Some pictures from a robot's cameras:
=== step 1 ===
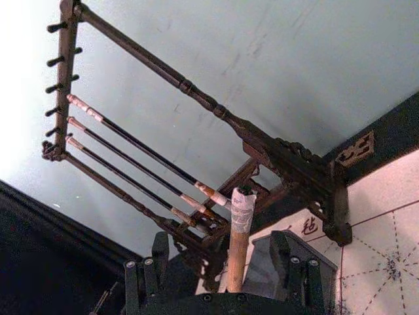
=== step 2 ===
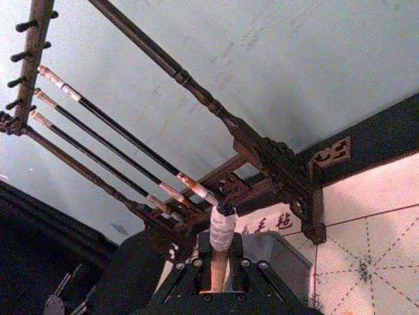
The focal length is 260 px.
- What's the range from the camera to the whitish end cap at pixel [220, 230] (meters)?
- 0.142 metres.
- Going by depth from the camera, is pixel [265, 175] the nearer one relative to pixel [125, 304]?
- Yes.
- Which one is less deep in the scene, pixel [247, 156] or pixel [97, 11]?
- Pixel [247, 156].
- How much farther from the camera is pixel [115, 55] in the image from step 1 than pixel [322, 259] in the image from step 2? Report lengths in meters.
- 0.150 metres.
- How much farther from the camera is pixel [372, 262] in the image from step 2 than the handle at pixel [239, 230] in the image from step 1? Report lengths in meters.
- 0.034 metres.
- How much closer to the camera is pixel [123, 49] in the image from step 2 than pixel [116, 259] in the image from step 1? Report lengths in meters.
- 0.593 metres.
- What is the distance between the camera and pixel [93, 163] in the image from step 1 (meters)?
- 0.641 metres.
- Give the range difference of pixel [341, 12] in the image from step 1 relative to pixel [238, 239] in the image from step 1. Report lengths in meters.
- 0.081 metres.
